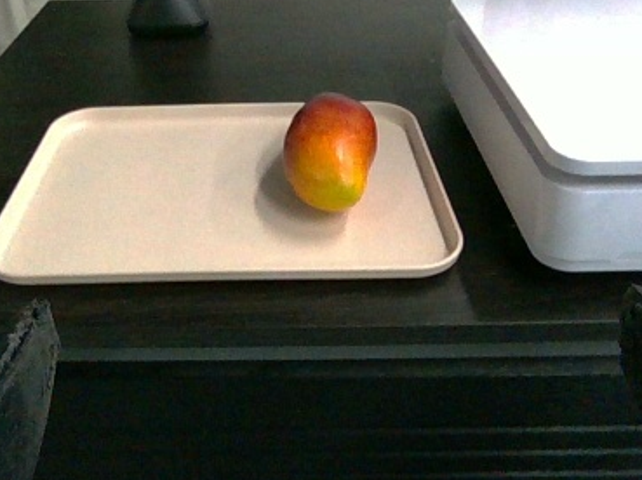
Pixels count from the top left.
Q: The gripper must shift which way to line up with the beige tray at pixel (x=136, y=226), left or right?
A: Left
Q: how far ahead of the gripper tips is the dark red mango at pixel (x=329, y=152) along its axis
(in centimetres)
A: ~31.6 cm
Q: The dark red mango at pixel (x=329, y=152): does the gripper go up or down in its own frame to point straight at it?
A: Down
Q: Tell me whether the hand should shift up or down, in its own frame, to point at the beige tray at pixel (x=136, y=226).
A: Down
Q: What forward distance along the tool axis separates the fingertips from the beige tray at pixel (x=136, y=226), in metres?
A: ~0.308 m
